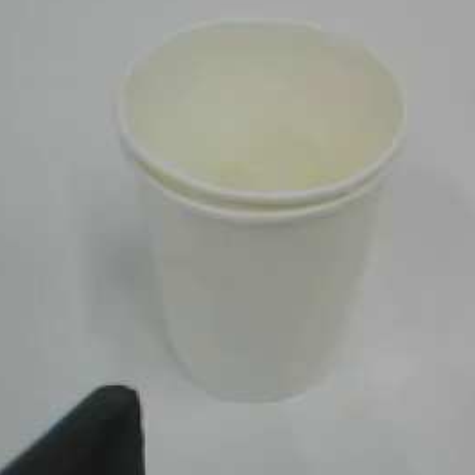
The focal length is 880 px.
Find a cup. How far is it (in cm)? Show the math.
Location: (260, 126)
Edge pixels: (185, 370), (289, 23)
Span in the image = sqrt((289 - 185)**2 + (370 - 23)**2) = 362 px
Real span ~ 9.9 cm
Depth = focal length * real span / span in the image = 880 * 9.9 / 362 = 24.1 cm
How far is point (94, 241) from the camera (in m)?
0.29
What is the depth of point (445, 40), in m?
0.39
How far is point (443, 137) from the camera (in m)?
0.34
